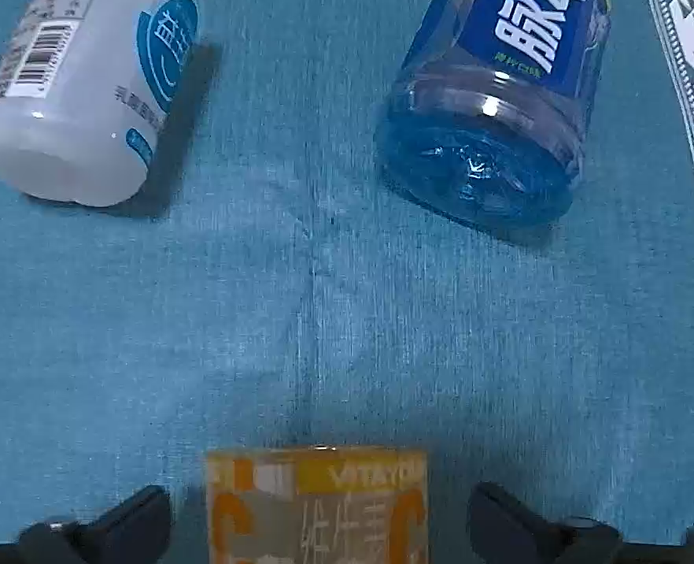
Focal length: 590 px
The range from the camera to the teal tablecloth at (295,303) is 19 centimeters.
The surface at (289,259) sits 19 centimeters from the camera.
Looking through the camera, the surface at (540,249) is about 20 centimeters away.
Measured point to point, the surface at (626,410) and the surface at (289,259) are 13 centimeters apart.
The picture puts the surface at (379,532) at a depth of 12 centimeters.
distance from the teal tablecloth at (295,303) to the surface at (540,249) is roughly 9 centimeters
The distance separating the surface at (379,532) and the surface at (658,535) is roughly 13 centimeters.
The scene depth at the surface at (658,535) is 18 centimeters.
